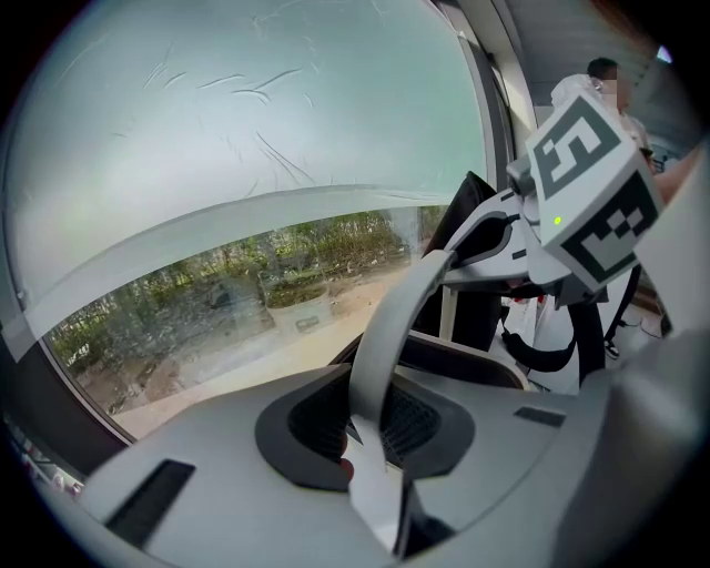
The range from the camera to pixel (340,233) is 16.5 inches.
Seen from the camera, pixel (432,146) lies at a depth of 14.3 inches.
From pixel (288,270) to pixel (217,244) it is 8.2 inches.
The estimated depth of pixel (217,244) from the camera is 6.7 inches.
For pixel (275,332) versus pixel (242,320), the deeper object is pixel (275,332).
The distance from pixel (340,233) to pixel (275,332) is 12.4 inches.
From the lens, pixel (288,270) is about 14.9 inches away.
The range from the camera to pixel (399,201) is 13.4 inches.
